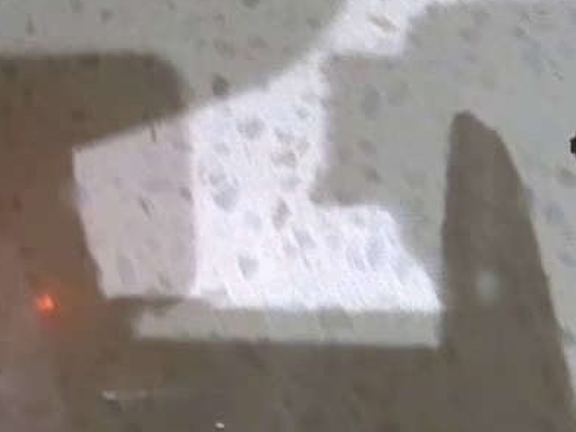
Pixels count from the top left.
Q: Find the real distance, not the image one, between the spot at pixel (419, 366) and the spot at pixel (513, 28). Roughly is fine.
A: 0.06 m
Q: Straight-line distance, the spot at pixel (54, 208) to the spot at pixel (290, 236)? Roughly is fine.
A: 0.04 m
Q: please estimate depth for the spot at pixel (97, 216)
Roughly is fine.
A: 0.16 m
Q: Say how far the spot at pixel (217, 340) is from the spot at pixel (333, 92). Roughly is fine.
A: 0.05 m
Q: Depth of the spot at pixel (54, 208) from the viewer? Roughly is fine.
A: 0.16 m
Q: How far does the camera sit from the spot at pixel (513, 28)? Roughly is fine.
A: 0.17 m
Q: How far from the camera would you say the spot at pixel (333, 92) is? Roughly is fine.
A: 0.17 m
